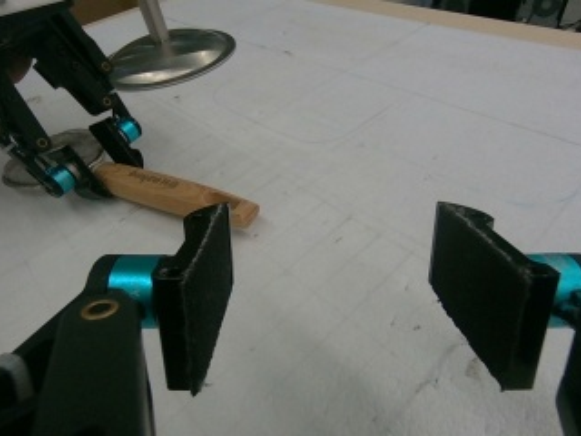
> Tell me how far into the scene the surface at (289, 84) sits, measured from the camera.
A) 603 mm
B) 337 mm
B)
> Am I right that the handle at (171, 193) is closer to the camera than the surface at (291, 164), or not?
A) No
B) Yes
B)
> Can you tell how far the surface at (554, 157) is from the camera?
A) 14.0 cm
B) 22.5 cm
B)
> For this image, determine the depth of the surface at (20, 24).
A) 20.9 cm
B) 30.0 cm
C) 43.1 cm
A)
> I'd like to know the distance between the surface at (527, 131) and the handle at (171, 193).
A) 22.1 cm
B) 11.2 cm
A)
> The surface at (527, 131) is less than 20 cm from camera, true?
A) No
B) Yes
A)
